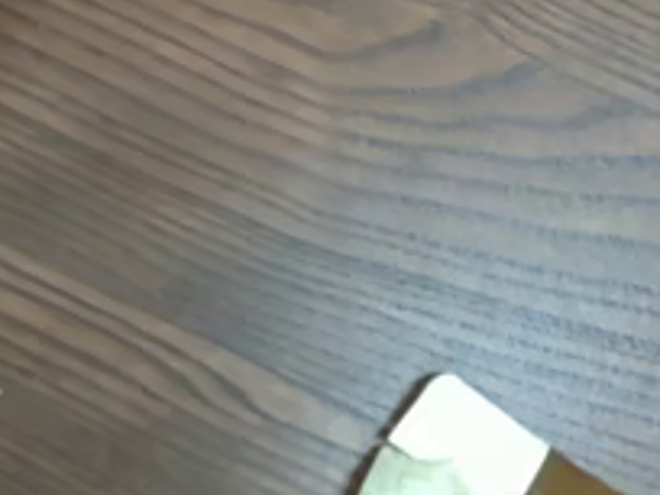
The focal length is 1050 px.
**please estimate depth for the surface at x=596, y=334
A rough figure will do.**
34 centimeters

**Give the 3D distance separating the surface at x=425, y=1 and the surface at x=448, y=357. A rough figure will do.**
11 centimeters

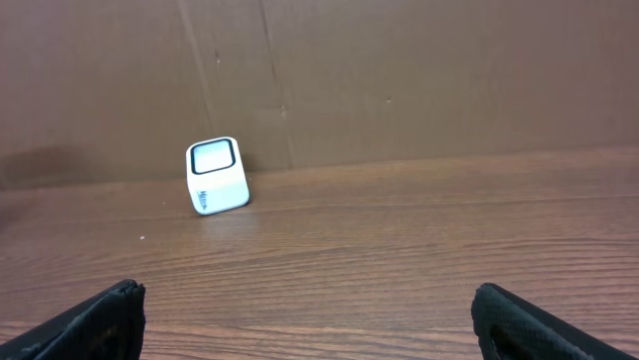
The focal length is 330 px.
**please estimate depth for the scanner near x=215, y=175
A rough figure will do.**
52 centimeters

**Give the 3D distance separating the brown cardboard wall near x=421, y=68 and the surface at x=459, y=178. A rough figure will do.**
19 centimeters

